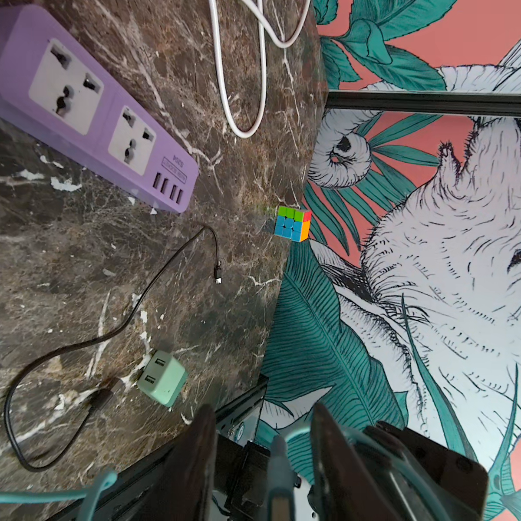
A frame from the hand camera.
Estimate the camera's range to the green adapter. Approx. 30.6 cm.
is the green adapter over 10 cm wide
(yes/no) No.
